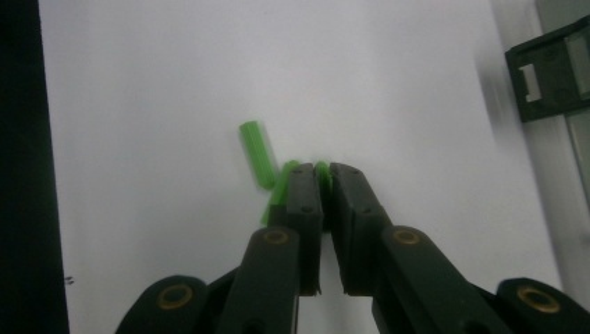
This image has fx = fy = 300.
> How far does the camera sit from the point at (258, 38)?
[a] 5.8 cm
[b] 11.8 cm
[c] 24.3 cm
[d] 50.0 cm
b
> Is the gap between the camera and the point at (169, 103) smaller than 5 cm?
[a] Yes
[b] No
b
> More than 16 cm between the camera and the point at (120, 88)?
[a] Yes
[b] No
b
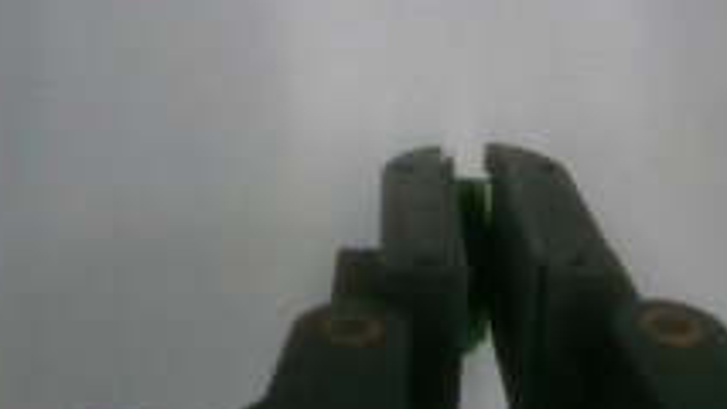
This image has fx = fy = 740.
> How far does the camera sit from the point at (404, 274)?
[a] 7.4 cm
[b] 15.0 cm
a
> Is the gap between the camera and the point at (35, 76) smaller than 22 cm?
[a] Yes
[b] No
a
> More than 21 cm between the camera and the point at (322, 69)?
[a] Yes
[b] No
b
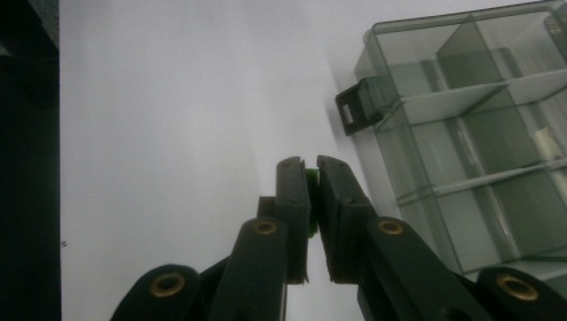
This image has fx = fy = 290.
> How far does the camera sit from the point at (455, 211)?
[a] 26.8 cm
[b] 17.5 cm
b
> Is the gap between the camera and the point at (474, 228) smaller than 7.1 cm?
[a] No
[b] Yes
a
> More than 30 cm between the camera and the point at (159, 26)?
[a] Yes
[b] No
b
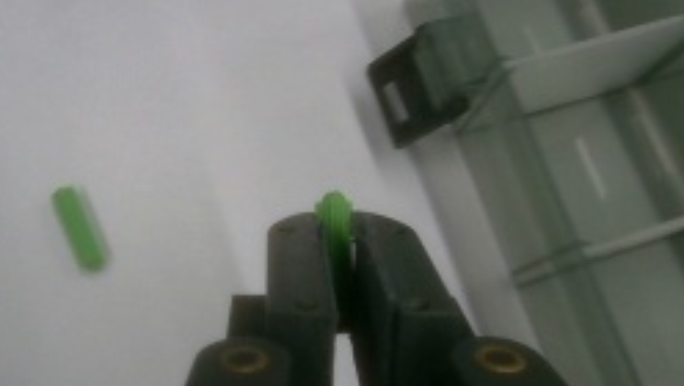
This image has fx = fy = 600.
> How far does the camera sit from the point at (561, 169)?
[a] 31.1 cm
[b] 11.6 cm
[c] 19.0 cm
c
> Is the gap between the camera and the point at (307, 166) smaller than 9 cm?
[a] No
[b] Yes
a
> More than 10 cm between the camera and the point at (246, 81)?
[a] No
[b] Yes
b
